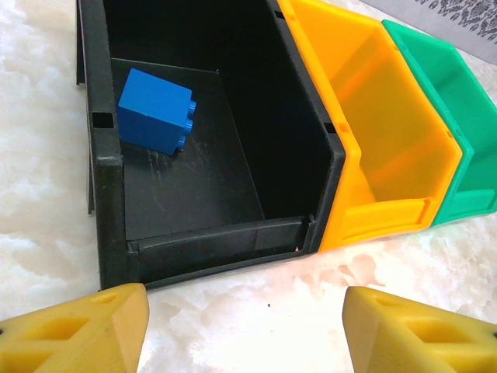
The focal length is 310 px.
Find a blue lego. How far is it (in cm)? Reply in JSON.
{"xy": [156, 113], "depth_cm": 17.5}
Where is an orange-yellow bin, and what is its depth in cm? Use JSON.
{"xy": [373, 156], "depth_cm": 27.3}
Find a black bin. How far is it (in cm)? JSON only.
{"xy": [108, 195], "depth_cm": 10.8}
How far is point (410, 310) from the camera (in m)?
0.07
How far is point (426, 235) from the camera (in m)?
0.29
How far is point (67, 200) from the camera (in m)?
0.17
